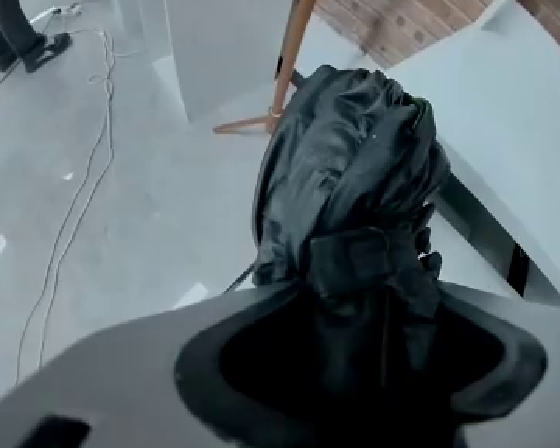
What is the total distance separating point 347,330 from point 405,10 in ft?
2.825

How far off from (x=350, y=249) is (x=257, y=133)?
949mm

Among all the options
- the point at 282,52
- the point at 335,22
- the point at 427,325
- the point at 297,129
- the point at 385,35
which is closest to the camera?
the point at 427,325

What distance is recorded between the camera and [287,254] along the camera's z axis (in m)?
0.110

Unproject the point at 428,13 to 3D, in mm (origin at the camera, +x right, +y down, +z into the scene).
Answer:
(402, -624, 418)

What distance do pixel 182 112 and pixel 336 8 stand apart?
0.751 meters

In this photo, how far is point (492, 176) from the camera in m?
0.120

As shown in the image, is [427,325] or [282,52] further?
[282,52]

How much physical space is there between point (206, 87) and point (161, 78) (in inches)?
13.32

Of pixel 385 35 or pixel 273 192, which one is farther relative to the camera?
pixel 385 35

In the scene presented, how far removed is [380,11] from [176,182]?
0.949m

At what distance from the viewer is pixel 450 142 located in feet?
0.400

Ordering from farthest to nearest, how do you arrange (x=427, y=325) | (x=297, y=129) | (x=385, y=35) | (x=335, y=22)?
1. (x=335, y=22)
2. (x=385, y=35)
3. (x=297, y=129)
4. (x=427, y=325)

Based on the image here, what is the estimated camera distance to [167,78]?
37.72 inches

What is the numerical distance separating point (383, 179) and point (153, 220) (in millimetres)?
911

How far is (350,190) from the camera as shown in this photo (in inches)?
3.52

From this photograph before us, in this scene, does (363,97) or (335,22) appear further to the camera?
(335,22)

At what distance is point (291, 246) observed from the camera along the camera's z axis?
107 millimetres

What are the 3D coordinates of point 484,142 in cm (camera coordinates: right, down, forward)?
(15.7, -5.8, 12.9)

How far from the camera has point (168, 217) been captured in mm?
861

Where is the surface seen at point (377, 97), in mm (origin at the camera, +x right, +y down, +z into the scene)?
(42, -57, 89)

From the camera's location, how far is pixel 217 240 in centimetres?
86.4

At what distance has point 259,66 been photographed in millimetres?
869
